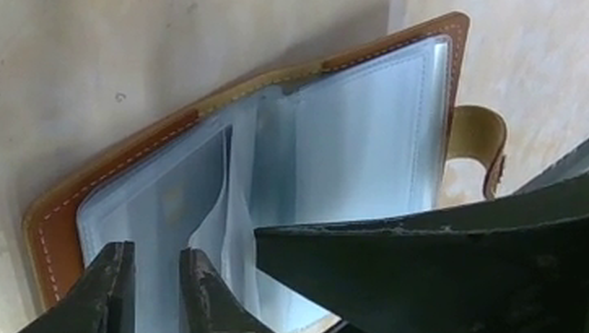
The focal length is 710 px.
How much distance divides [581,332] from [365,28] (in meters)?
0.109

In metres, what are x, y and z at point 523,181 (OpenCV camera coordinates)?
(0.126, 0.009, 0.432)

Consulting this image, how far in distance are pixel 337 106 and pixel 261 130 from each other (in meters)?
0.027

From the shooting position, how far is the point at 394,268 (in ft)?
0.657

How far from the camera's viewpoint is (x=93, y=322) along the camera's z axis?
0.094 meters

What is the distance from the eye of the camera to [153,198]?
17.7cm

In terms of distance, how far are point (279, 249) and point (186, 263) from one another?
3.10 inches

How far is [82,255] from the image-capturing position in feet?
0.540

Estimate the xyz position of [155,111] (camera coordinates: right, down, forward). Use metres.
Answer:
(-0.035, -0.014, 0.173)

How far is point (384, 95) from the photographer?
23.3cm

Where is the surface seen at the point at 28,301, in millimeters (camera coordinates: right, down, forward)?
(-64, 33, 162)

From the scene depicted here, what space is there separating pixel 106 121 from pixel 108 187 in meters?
0.016

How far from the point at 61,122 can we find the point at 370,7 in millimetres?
120

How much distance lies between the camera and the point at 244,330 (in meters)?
0.096

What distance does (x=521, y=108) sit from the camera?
0.385 meters

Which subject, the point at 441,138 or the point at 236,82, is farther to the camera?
the point at 441,138

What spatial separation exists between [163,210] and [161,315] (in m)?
0.036

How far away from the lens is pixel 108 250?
136 millimetres

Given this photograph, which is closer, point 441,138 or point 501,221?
point 501,221

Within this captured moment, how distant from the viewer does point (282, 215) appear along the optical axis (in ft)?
0.714
